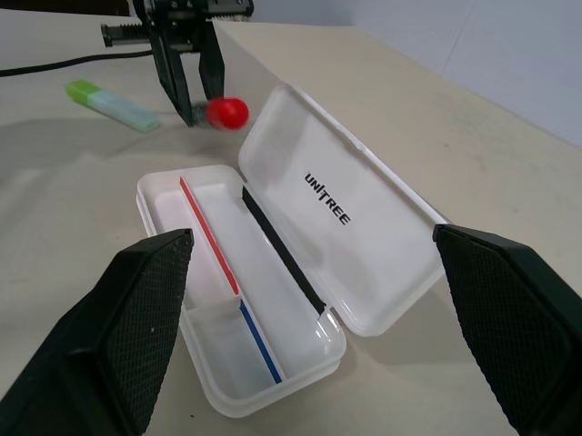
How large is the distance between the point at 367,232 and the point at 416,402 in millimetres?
106

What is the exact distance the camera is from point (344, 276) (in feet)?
0.797

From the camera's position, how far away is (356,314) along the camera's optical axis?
0.771 ft

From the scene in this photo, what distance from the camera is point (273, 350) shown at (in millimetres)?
220

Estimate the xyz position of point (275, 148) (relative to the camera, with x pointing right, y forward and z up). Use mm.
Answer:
(-9, 295, 57)

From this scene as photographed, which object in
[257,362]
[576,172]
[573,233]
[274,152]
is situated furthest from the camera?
[576,172]

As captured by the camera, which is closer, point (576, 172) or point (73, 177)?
point (73, 177)

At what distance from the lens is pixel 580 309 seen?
0.198ft

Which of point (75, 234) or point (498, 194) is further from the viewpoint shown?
point (498, 194)

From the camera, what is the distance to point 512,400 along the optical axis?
0.224 ft

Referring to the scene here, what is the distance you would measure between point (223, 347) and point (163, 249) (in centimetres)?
15.3

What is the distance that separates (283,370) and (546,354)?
0.172 metres

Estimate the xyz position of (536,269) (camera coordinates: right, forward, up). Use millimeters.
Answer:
(48, 68, -10)

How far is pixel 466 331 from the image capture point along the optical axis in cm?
8.5

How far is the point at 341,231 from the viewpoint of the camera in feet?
0.805

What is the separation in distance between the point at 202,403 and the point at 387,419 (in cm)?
10.4

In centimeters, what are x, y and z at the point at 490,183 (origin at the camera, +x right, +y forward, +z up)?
(26.9, 46.8, 4.6)

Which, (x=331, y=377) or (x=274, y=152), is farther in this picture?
(x=274, y=152)

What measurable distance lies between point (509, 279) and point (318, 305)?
180mm

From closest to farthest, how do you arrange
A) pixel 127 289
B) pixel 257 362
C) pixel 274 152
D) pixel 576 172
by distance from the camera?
pixel 127 289
pixel 257 362
pixel 274 152
pixel 576 172

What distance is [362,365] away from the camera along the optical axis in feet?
0.735

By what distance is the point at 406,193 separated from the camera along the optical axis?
0.676ft
